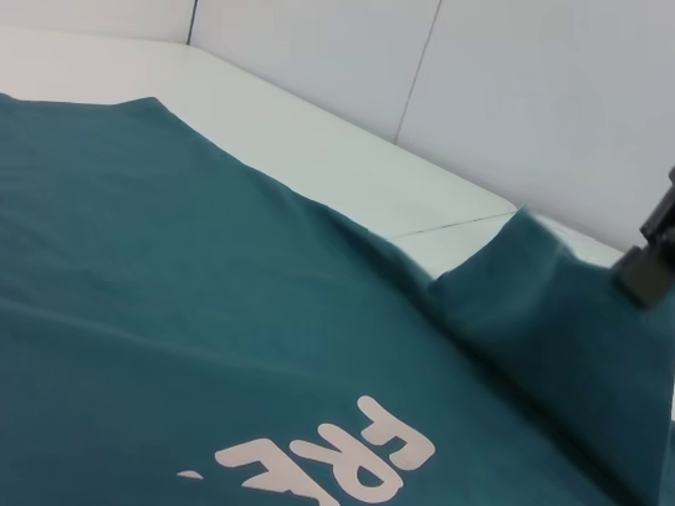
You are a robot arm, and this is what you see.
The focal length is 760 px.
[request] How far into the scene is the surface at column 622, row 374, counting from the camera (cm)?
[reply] 39.2 centimetres or so.
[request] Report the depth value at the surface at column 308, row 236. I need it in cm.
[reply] Roughly 58.0 centimetres.
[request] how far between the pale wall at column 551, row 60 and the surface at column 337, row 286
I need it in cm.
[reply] Straight line: 45.7 centimetres.
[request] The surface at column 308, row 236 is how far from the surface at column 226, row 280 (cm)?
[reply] About 11.6 centimetres, straight-line.
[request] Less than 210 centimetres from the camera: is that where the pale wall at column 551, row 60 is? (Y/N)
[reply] Y
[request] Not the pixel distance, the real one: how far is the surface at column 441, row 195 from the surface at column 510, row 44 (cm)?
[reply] That's roughly 20.0 centimetres.
